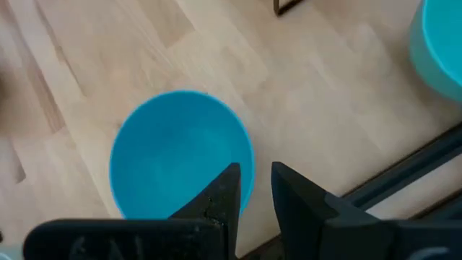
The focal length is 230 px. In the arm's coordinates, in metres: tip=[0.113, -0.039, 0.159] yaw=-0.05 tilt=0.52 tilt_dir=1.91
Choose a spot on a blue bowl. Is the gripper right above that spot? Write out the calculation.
Blue bowl: at (177, 151)
Where the gripper would land: (271, 164)
Gap right in the image ≈ -0.115 m
Gap up in the image ≈ 0.015 m
Image right, in the arm's axes = (cos(yaw), sin(yaw)) = (cos(-0.05), sin(-0.05)) = (0.999, -0.050)
Image up, in the arm's axes = (-sin(yaw), cos(yaw)) = (0.050, 0.999)
Move = gap right × image right + gap up × image up = -0.115 × (0.999, -0.050) + 0.015 × (0.050, 0.999) = (-0.114, 0.021) m
Goal = tip + move = (0.113, -0.039) + (-0.114, 0.021) = (-0.001, -0.018) m
Length of the move = √((-0.114)² + 0.021²) = 0.116 m
Lined up (within 0.02 m)? 0.116 ≥ 0.02, so no
